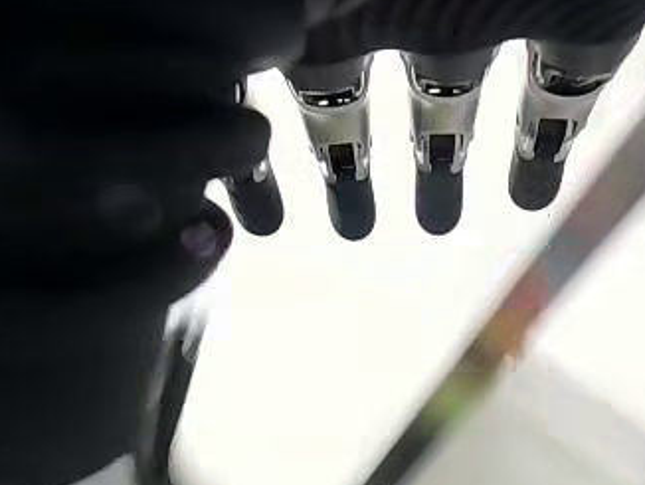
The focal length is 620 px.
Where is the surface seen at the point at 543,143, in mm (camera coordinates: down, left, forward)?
(-23, -50, 142)

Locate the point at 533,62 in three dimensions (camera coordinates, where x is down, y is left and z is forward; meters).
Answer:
(-0.031, -0.036, 0.108)

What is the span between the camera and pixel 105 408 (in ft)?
0.206

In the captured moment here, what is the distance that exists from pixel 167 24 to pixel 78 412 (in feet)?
0.118

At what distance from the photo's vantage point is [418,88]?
0.118 metres

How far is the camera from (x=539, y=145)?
144 millimetres

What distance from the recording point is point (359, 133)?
14.6 centimetres

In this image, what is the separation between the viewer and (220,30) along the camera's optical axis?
0.175ft

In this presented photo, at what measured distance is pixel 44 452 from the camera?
0.201 feet

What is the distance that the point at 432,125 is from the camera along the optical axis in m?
0.135

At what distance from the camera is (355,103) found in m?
0.134

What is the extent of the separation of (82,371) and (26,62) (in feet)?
0.088

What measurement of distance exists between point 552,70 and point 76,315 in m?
0.082

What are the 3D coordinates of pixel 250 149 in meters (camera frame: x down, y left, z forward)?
(-0.009, 0.007, 0.065)

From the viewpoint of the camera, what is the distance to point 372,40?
81 mm
